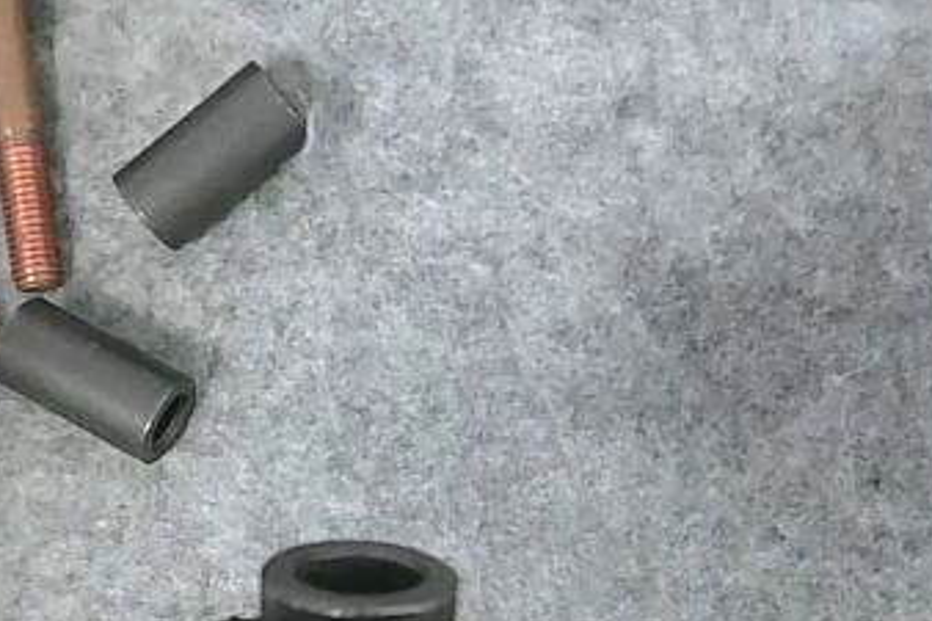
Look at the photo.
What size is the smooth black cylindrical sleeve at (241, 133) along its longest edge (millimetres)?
34 mm
